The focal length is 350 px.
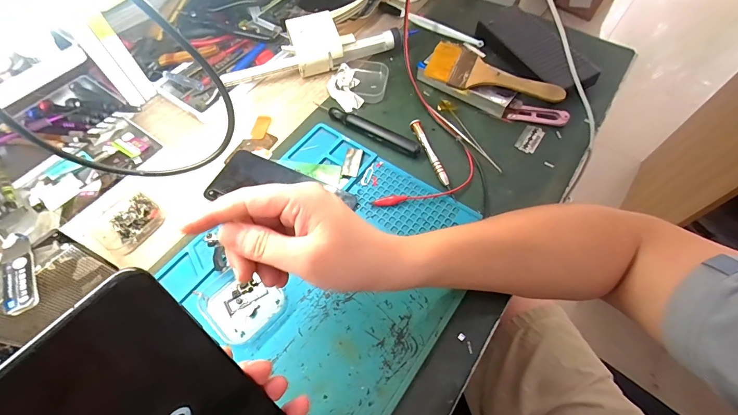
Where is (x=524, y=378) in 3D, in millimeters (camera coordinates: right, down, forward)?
(224, 247, 508)

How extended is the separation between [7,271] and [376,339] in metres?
0.282

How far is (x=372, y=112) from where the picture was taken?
0.451 meters

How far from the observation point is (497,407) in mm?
525

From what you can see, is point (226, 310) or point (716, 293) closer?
point (716, 293)

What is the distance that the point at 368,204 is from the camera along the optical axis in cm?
37.9

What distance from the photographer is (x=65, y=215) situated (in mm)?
388

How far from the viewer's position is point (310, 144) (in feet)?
1.379

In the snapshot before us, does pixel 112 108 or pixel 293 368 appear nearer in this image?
pixel 293 368

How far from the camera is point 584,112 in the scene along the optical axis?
0.393 m

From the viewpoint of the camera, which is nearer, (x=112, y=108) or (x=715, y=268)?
(x=715, y=268)

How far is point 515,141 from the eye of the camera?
0.422 metres

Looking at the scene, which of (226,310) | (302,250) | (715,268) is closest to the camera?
(302,250)

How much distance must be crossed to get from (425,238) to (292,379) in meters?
0.164

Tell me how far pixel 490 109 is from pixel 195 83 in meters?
0.383

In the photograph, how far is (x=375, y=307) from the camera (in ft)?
1.064

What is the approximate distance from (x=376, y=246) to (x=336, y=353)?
0.410ft

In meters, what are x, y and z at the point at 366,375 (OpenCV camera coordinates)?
(-0.002, 0.141, 0.296)

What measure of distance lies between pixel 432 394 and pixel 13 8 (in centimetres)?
52.1

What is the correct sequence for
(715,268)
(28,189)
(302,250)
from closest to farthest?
1. (302,250)
2. (715,268)
3. (28,189)

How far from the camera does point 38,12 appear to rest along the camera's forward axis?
1.141 ft

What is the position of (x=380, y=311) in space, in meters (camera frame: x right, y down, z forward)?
(0.010, 0.095, 0.322)

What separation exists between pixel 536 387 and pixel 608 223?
31.3cm
